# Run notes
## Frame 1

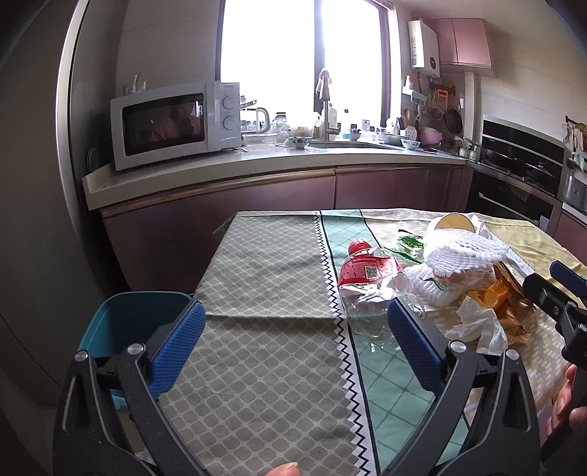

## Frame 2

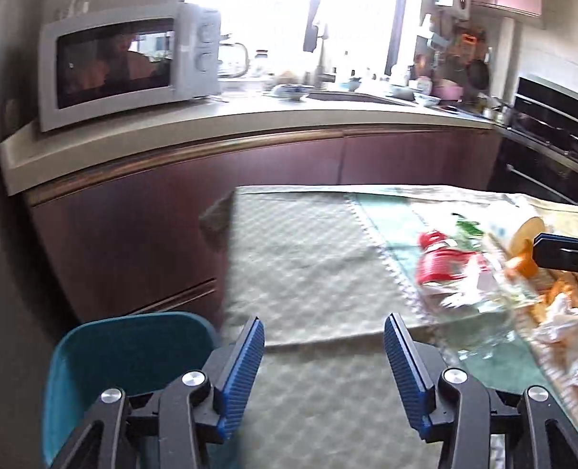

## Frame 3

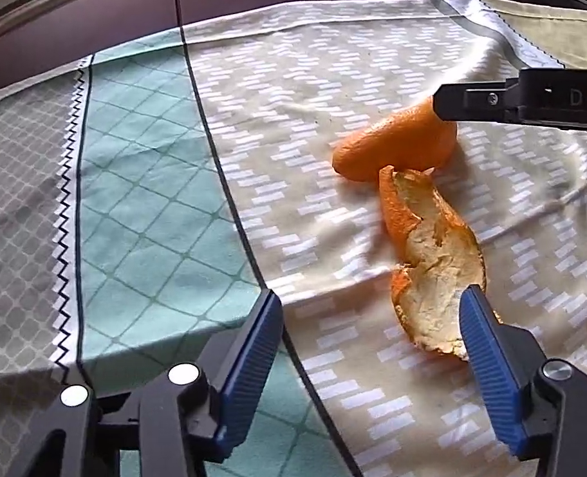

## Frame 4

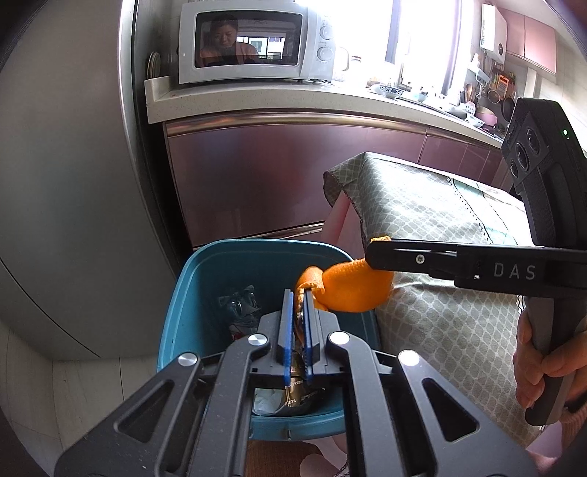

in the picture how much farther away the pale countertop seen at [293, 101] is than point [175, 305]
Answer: It's 20.8 cm farther away.
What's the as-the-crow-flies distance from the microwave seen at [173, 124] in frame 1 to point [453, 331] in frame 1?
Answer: Roughly 81.3 cm.
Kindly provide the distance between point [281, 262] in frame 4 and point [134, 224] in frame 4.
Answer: It comes to 28.6 cm.
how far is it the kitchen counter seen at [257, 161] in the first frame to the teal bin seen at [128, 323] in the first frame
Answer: Straight line: 48.9 cm.
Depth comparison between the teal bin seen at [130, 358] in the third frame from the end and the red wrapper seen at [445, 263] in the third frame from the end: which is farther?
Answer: I'd go with the teal bin.
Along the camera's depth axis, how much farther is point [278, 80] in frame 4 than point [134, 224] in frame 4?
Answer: Close to 19.3 cm.
